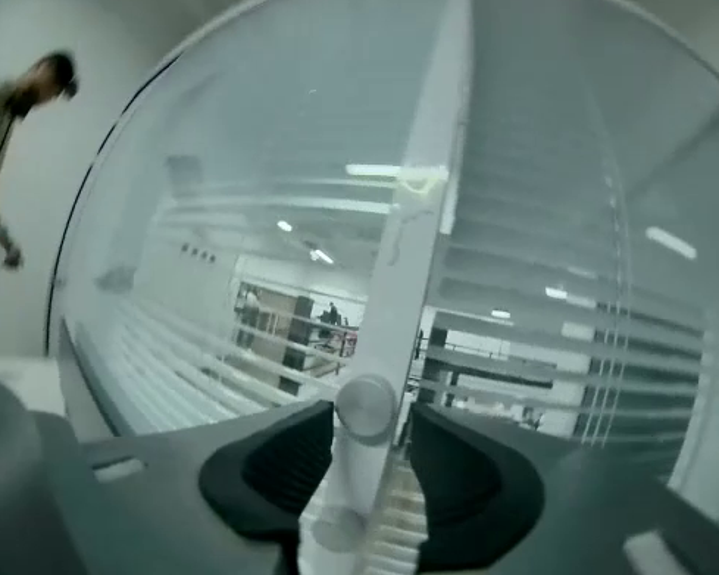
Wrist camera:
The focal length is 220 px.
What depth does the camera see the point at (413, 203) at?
13.1 cm
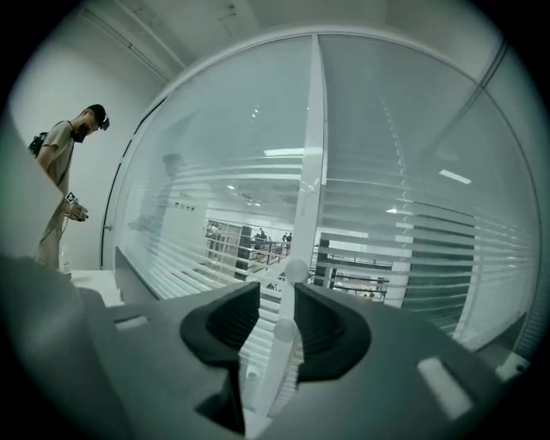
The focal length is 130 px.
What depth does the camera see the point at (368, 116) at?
18.1 cm
